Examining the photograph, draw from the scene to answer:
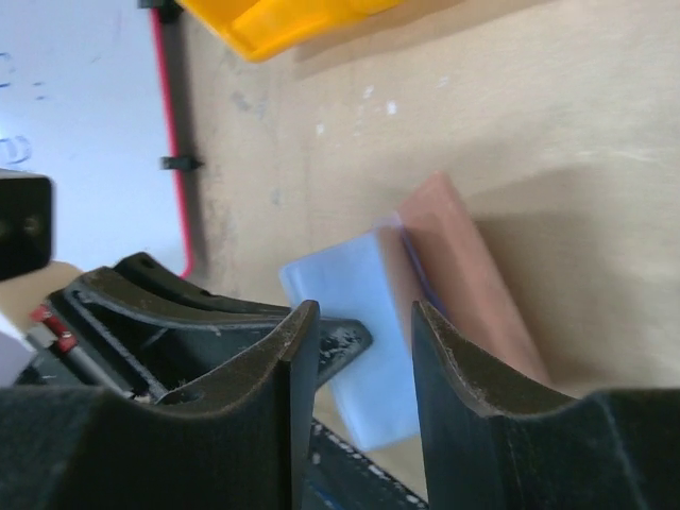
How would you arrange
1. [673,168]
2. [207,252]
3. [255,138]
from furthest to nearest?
[207,252] > [255,138] > [673,168]

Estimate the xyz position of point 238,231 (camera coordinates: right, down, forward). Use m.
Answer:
(-0.095, -0.022, 0.446)

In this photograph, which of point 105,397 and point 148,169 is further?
point 148,169

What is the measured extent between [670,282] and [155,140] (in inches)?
18.58

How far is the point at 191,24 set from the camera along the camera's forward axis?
456mm

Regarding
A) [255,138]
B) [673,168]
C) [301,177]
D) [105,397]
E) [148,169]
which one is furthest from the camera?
[148,169]

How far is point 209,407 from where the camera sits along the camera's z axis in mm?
67

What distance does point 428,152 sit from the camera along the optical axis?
0.225m

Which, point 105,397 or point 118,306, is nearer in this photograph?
point 105,397

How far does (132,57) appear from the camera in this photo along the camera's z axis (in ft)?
1.538

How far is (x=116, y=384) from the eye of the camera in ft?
0.610

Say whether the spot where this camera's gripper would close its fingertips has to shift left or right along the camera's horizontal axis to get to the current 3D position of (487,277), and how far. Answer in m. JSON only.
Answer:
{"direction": "right", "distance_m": 0.052}

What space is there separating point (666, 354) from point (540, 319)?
0.048 metres

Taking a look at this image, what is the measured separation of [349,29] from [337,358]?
0.595 ft

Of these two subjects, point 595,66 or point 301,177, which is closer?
point 595,66

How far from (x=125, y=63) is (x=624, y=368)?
49.9 centimetres

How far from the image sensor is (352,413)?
0.681 feet

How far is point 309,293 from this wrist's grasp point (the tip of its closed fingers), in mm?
61

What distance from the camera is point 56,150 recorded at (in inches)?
20.06

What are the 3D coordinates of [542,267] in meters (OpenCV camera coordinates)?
(0.082, 0.005, 0.182)

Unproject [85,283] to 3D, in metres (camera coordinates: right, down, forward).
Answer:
(-0.101, 0.011, 0.189)

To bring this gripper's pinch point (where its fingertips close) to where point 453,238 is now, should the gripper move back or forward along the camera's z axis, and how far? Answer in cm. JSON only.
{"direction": "forward", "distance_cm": 4.4}

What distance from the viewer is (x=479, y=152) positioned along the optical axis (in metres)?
0.199

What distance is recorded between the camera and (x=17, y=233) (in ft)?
0.661

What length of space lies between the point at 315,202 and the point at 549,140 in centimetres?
17.9

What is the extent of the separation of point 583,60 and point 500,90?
3.5cm

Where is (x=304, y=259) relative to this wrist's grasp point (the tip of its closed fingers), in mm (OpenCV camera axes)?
(-24, -16, 58)
